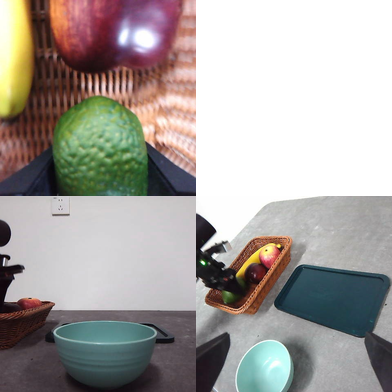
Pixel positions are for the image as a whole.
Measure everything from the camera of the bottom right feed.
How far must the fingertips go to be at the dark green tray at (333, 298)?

About 33.7 cm from the dark green tray at (333, 298).

